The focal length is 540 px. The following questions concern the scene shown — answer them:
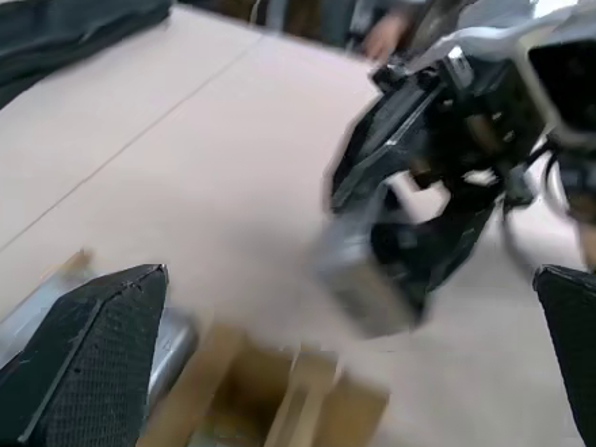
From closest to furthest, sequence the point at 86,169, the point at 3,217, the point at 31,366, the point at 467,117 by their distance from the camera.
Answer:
the point at 31,366 < the point at 467,117 < the point at 3,217 < the point at 86,169

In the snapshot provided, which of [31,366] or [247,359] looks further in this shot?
[247,359]

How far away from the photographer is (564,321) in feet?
0.302

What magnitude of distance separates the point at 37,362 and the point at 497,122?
19.2cm

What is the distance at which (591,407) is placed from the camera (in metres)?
0.082

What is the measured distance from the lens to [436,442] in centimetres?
25.7

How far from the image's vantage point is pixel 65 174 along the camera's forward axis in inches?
15.04

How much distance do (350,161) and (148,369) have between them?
109mm

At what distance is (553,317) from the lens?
96 millimetres

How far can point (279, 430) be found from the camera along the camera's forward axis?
203mm

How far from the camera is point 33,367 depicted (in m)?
0.064

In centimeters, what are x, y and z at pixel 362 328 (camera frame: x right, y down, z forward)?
(2.5, 4.0, 20.3)

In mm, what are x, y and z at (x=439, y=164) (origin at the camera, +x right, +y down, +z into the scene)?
(61, -26, 231)

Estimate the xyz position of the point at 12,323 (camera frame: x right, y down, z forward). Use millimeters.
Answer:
(-113, 40, 210)

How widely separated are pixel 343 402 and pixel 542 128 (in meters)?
0.138

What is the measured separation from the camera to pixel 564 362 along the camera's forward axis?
0.092 meters

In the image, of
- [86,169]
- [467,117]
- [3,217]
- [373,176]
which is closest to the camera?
[373,176]

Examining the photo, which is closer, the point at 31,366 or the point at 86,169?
the point at 31,366

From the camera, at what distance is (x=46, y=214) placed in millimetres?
340

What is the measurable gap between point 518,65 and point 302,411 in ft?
0.513

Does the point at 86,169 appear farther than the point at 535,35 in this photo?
Yes
